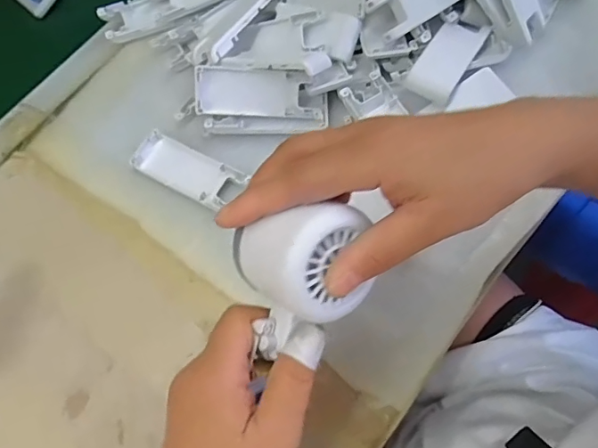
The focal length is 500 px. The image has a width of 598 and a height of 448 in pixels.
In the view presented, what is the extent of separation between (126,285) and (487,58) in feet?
1.178

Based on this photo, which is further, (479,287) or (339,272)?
(479,287)

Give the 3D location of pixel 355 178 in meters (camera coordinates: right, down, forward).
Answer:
(0.025, -0.020, 0.217)

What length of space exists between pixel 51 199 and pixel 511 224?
38.6 centimetres

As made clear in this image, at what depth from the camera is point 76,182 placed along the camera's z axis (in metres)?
0.444

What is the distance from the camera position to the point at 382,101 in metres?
0.418

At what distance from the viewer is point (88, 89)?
1.579ft

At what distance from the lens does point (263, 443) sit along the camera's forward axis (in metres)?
0.215

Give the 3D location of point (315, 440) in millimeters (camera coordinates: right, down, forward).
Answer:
(12, 154, 351)

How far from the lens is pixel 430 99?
409 millimetres

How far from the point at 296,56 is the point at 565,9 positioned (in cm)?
25.9

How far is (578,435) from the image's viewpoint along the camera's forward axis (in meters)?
0.306

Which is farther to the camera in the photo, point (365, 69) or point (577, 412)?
point (365, 69)

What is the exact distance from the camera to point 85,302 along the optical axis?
0.405 m

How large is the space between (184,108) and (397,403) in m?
0.307

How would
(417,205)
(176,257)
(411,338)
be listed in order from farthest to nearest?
1. (176,257)
2. (411,338)
3. (417,205)

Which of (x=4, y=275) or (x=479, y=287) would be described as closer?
(x=479, y=287)

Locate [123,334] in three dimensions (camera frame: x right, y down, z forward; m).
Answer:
(-0.136, 0.086, 0.394)

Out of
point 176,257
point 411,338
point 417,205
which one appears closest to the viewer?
point 417,205

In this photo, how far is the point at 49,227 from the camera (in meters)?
0.431

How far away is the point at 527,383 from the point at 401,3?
34.4cm

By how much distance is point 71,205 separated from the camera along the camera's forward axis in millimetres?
436
